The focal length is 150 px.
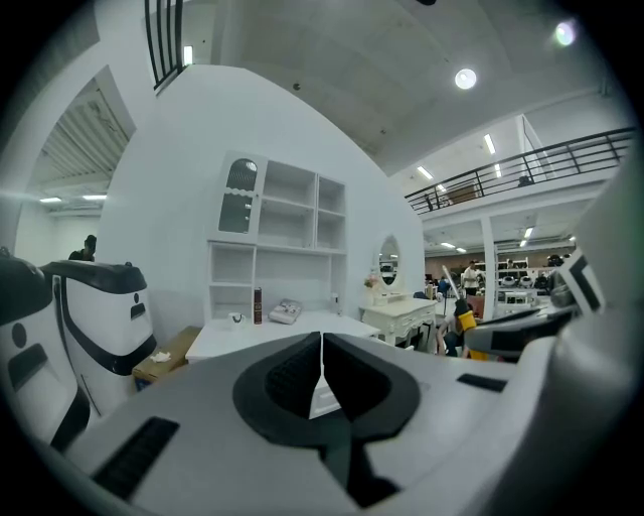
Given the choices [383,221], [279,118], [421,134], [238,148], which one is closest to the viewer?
[238,148]

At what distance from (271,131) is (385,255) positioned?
1918 mm

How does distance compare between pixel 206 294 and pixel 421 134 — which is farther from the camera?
pixel 421 134

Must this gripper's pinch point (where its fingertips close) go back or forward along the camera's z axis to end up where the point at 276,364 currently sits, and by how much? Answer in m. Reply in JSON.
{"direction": "back", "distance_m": 0.046}

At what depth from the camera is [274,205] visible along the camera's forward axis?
3.502ft

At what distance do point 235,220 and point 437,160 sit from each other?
7.360m

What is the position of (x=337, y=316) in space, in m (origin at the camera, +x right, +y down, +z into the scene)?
(0.134, 0.477, 1.161)

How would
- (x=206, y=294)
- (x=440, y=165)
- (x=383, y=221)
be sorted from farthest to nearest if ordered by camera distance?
1. (x=440, y=165)
2. (x=383, y=221)
3. (x=206, y=294)

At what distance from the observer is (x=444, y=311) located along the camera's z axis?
3.688 metres

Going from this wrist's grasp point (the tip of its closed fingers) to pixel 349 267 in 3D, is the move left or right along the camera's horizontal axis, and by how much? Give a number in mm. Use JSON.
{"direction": "right", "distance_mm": 291}

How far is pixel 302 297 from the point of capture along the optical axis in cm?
129.3

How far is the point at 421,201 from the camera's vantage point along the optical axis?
15.228ft

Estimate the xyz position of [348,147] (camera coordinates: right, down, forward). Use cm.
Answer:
(36.0, -141.5, 169.7)

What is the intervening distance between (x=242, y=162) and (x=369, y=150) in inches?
228.03

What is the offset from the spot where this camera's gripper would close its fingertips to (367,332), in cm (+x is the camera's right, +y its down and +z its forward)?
(27.4, 39.6, 72.8)

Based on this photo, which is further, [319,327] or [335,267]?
[335,267]

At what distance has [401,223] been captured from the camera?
6.765 feet

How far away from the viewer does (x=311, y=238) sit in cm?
113.6

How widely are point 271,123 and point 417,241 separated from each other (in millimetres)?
2584

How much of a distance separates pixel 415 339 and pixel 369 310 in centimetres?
128.4

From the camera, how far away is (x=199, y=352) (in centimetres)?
46.6

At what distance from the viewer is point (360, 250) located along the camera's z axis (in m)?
1.637

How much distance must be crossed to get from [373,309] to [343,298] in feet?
1.397

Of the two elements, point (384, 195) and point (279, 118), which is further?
point (384, 195)

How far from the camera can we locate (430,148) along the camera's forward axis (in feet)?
12.595

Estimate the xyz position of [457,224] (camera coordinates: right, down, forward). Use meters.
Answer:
(4.045, -0.979, 3.559)

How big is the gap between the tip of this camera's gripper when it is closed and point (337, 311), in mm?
1218
